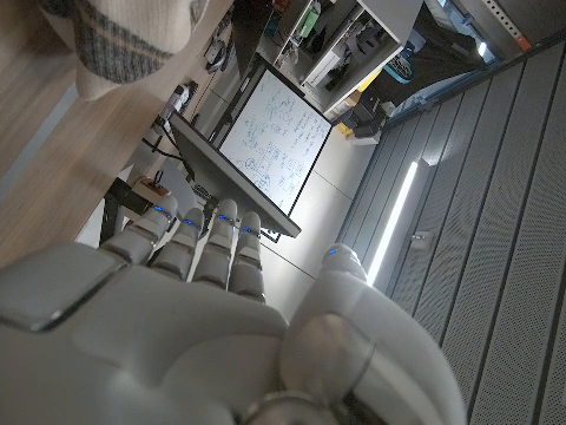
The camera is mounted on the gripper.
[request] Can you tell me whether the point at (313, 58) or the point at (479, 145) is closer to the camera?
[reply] the point at (479, 145)
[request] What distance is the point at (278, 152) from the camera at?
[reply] roughly 2.02 metres
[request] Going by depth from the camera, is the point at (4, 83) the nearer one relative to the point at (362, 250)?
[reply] yes
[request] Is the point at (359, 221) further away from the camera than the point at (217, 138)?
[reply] yes
